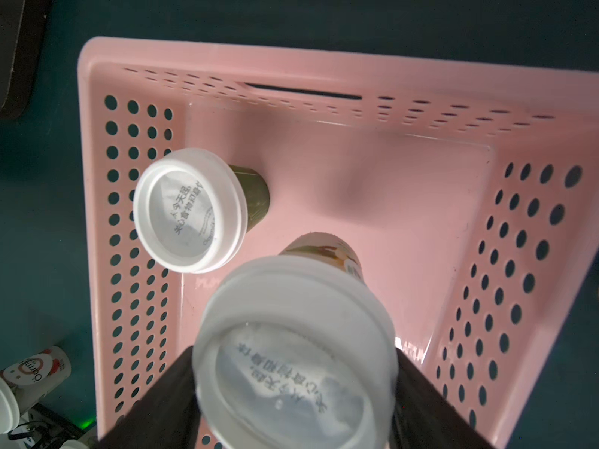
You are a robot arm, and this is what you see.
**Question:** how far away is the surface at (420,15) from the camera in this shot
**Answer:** 16 centimetres.

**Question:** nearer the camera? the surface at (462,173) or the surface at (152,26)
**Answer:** The surface at (462,173).

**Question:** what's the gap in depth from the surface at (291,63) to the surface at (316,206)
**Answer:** 10 centimetres.

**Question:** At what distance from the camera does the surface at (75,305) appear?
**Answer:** 32 centimetres.

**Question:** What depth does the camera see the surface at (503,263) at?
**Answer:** 14 centimetres.

